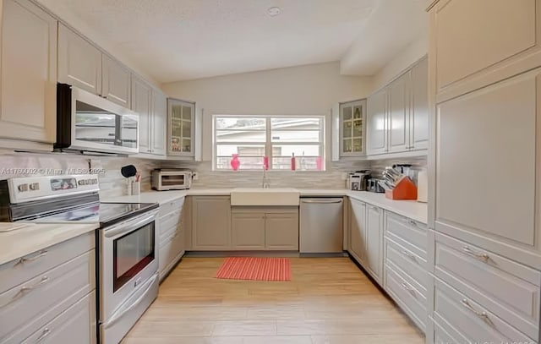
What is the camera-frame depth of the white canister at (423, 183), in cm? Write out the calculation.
Edges: (423, 168), (423, 202)
True size parallel to the image plane ≈ 32.8 cm
Size in pixels = 202 - 168 = 34 px
Focal length ≈ 290 px
Depth = focal length × true size / size in pixels = 290 × 32.8 / 34 = 279.8 cm
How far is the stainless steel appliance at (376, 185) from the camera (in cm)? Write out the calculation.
Edges: (366, 189), (385, 190)
True size parallel to the image plane ≈ 24.9 cm
Size in pixels = √((385 - 366)² + (190 - 189)²) = 19 px
Depth = focal length × true size / size in pixels = 290 × 24.9 / 19 = 380.1 cm
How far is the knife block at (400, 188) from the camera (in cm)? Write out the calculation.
Edges: (385, 190), (417, 190)
True size parallel to the image plane ≈ 33.2 cm
Size in pixels = 417 - 385 = 32 px
Depth = focal length × true size / size in pixels = 290 × 33.2 / 32 = 300.9 cm
